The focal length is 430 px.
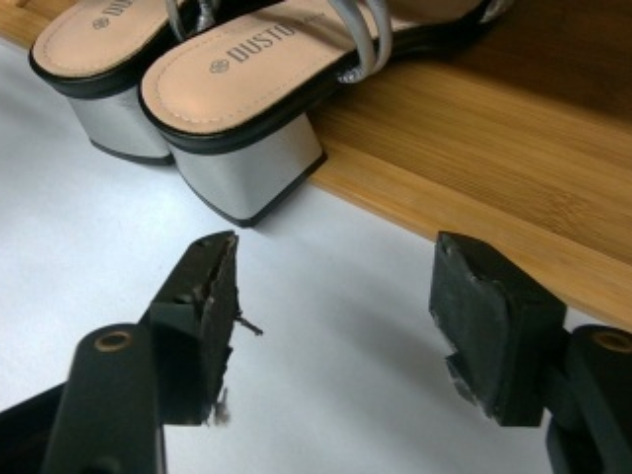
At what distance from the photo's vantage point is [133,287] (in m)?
0.186

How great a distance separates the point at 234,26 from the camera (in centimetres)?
15.6

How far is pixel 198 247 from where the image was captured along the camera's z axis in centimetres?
9.0

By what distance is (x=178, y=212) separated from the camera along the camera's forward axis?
0.198 meters

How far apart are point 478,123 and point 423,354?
103 millimetres

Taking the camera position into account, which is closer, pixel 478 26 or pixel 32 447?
pixel 32 447

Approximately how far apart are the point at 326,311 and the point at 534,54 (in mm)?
154

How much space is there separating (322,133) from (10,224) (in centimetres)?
16.2

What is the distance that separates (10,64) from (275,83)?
0.215m

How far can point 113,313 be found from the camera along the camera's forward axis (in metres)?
0.182

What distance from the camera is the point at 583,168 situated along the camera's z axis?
17.7 centimetres

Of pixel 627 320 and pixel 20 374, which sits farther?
pixel 20 374

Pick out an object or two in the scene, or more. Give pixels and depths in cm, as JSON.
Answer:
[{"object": "sandals", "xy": [243, 89], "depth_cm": 14.0}]

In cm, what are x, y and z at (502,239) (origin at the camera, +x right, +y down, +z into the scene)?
(7.0, 0.1, 16.4)

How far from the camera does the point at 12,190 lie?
8.48 inches

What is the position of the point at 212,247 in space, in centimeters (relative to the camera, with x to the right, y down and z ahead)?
(-2.2, 0.2, 9.0)

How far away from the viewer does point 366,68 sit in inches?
5.91

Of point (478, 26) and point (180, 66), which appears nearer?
point (180, 66)
